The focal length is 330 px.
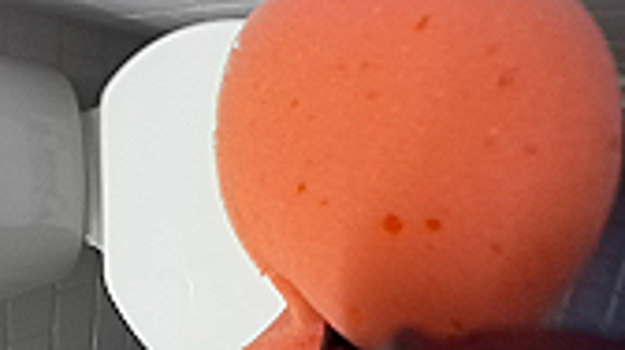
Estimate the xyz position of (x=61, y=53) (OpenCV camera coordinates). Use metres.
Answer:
(-0.443, -0.227, 0.589)

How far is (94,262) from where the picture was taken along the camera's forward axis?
2.353 ft

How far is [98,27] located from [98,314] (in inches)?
24.52

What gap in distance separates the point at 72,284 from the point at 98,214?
31.4 cm

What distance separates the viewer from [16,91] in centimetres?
44.4

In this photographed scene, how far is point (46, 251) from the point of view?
0.49 metres

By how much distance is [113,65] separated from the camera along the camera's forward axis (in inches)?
25.89

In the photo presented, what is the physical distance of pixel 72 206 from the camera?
49.1cm

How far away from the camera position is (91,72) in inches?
24.81

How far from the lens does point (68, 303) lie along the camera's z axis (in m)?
0.69

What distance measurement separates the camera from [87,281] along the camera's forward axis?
2.336 feet

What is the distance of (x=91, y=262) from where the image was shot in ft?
2.33

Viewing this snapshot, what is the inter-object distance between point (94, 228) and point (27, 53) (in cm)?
33.2

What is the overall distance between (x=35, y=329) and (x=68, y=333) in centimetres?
7.0

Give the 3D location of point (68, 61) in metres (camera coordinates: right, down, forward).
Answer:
(-0.437, -0.217, 0.600)

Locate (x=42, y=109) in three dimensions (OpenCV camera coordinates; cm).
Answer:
(-37.3, -9.7, 46.0)

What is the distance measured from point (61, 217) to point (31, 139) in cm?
12.0

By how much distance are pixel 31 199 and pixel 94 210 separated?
7.9 cm
